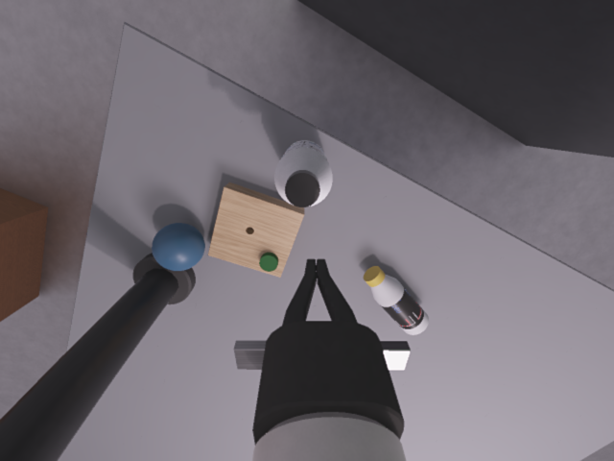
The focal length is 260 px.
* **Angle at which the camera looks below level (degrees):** 66
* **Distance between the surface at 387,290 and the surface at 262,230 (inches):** 7.9
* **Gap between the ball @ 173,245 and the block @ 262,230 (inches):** 0.2
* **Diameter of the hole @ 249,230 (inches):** 0.5
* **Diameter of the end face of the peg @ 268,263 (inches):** 1.0
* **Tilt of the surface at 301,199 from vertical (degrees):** 90
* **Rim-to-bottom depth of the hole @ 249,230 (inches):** 0.7
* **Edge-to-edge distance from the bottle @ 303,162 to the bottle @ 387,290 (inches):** 6.2
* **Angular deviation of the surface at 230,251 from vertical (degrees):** 90
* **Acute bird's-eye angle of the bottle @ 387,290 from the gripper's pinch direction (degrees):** 48
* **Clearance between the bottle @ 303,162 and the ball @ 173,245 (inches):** 5.7
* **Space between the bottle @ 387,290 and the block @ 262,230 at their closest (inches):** 4.7
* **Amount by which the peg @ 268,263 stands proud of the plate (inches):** 0.4
